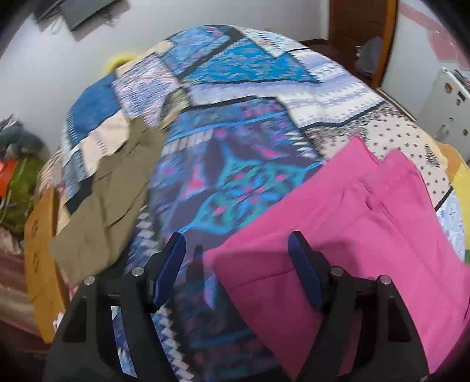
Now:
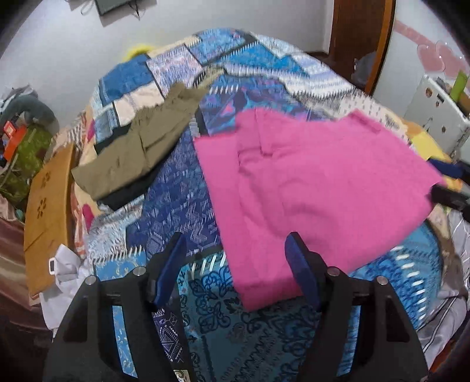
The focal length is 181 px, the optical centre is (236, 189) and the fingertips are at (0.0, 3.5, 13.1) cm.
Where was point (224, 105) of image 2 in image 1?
[187, 176]
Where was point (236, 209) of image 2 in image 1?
out of view
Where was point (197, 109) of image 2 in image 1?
[150, 187]
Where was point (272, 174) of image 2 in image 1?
out of view
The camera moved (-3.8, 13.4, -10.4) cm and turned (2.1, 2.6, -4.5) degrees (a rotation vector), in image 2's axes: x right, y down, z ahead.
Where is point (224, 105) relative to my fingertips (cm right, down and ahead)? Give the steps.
Same point in image 1: (187, 176)
Lens distortion: too large to triangulate
Depth by eye: about 29.0 cm
Right of the camera: about -2.1 cm
Down from the camera: about -14.6 cm
Offset = (right, down, depth) - fingertips = (-2.1, -14.6, 29.0) - (0.0, 3.5, 13.1) = (-2.1, -18.1, 15.9) cm
Would the fingertips close on that exact spot? no
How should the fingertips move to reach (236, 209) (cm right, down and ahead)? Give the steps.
Same point in image 1: out of view, so can't triangulate
Depth by eye: about 14.4 cm
Right of the camera = (x - centre x) * depth / focal length = (236 - 236) * 14.4 / 181 = 0.0 cm
Down from the camera = (y - centre y) * depth / focal length = (209 - 189) * 14.4 / 181 = 1.6 cm
Offset = (right, down, depth) - fingertips = (0.0, 1.6, 14.4) - (0.0, 3.5, 13.1) = (0.0, -1.9, 1.3) cm
Would the fingertips close on that exact spot? no
